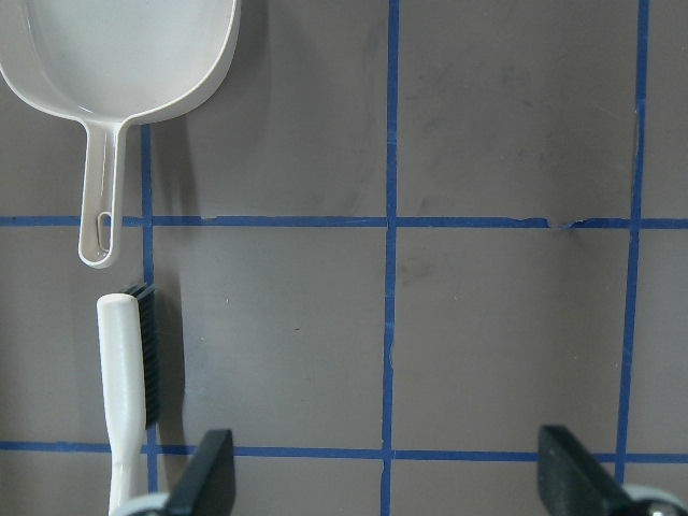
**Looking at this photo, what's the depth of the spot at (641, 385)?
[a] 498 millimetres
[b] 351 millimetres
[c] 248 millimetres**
a

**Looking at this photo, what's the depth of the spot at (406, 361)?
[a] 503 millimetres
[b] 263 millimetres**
a

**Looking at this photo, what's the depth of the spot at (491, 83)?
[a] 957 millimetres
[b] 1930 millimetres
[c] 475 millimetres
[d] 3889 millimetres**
c

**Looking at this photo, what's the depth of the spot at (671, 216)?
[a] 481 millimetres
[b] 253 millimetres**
a

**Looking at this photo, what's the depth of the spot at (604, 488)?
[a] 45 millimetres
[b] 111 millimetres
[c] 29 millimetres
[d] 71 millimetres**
b

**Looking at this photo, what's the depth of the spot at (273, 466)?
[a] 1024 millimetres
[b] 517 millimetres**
b

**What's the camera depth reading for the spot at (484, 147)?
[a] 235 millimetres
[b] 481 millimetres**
b

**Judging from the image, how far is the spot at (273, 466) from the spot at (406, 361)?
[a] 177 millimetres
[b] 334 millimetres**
a

